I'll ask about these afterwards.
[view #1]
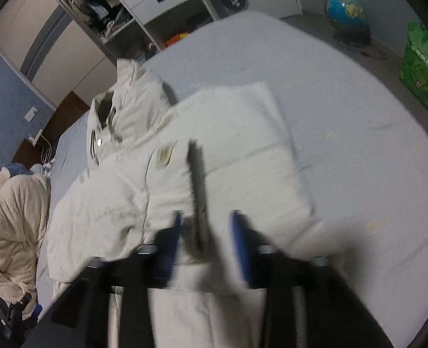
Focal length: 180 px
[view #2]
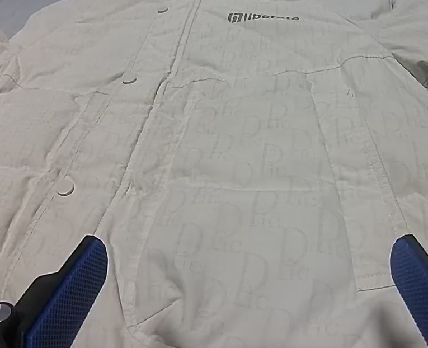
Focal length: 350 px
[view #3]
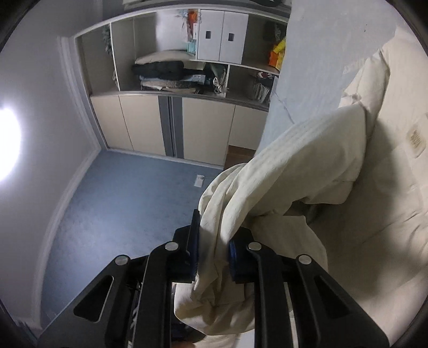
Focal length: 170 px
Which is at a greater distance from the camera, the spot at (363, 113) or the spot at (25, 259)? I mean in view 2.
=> the spot at (363, 113)
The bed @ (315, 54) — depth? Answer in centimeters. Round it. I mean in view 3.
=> Somewhere near 34 cm.
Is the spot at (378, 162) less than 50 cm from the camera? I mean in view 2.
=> yes
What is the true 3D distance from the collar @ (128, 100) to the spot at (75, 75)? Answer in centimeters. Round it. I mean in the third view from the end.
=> Best guess: 151 cm.
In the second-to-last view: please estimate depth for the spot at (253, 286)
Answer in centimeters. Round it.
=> I'd estimate 17 cm.
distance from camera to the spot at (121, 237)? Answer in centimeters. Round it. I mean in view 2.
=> Looks like 21 cm.
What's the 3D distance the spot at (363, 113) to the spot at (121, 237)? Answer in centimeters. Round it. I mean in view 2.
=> Estimated: 19 cm.
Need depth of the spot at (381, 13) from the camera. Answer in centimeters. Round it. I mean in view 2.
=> Around 34 cm.
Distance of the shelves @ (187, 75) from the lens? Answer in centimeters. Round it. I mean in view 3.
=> Its depth is about 138 cm.
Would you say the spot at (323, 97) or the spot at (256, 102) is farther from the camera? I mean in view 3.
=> That would be the spot at (256, 102).
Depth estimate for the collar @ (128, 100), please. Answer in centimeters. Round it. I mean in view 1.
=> About 28 cm from the camera.
